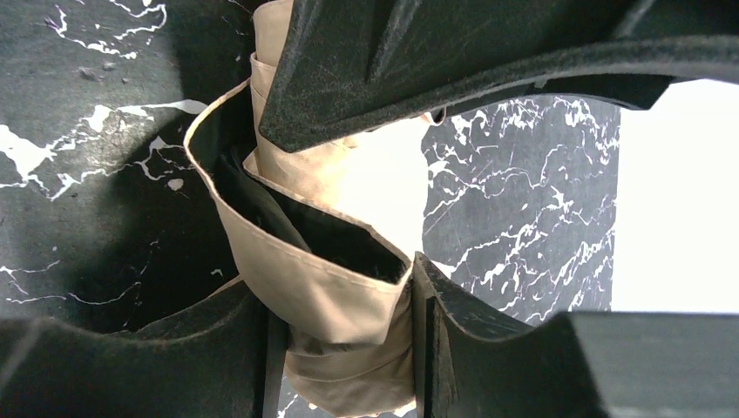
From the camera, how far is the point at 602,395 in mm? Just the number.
31
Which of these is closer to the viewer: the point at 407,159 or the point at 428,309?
point at 428,309
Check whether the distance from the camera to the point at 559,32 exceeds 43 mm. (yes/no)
Yes
